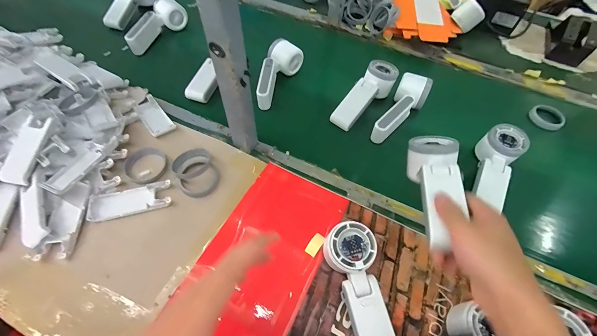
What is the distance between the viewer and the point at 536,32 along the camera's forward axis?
2.267 ft

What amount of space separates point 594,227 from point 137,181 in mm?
2009

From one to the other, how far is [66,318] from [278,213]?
0.903ft

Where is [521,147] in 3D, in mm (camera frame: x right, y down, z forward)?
(355, -33, 434)

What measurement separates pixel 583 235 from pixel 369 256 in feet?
5.991

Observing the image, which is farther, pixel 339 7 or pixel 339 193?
pixel 339 7

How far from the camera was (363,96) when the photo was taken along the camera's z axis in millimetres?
502

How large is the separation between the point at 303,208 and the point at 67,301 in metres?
0.308

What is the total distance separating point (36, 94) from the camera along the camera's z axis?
46.0 cm

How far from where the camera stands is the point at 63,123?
42.6cm

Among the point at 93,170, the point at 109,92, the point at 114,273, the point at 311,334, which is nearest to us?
the point at 311,334

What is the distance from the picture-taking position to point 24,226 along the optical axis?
35.5cm

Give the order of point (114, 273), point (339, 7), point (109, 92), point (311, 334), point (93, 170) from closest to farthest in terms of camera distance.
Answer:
1. point (311, 334)
2. point (114, 273)
3. point (93, 170)
4. point (109, 92)
5. point (339, 7)

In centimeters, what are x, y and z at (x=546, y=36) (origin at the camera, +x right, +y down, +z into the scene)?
(61.5, -32.7, 67.7)

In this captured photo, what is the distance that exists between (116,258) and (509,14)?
92.6 centimetres

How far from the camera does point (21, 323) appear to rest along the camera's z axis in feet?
0.992

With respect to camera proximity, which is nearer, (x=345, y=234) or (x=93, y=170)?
(x=345, y=234)

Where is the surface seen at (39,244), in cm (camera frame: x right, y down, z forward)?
(-32.9, 9.7, 34.7)

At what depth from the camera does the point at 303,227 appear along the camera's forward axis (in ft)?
1.266

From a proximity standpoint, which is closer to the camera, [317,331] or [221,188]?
[317,331]

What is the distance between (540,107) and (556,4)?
68.5 cm

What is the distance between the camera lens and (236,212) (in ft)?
1.276

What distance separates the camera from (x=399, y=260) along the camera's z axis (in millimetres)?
364
